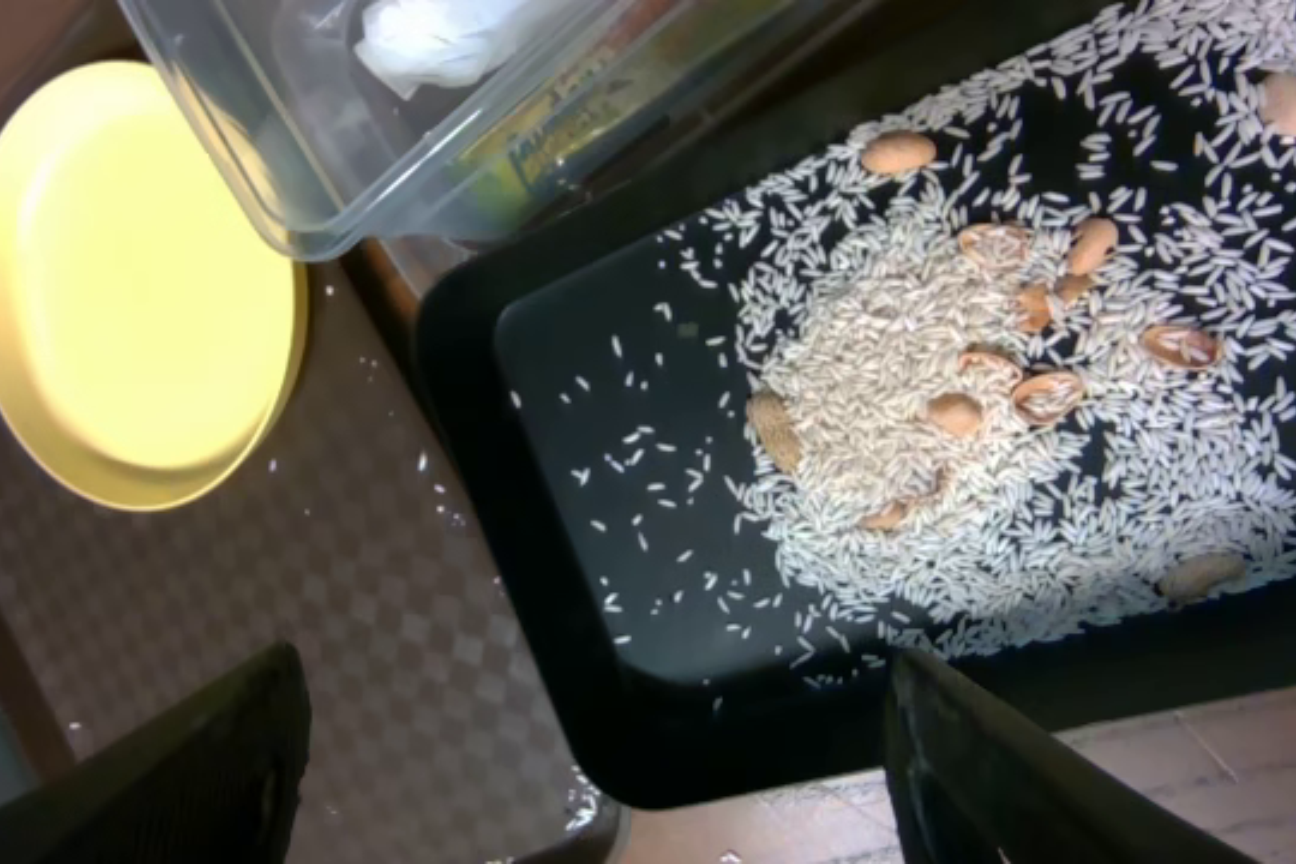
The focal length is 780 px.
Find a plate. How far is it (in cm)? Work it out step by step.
Position in the image: (138, 298)
Edge pixels: (1, 138), (238, 464)
Size in pixels = √((238 - 1)² + (464 - 138)²) = 403 px
Physical size ≈ 17.8 cm
Depth = focal length · physical size / size in pixels = 780 · 17.8 / 403 = 34.5 cm
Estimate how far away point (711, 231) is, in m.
0.258
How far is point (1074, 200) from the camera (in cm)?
22.2
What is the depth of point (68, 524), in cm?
37.6
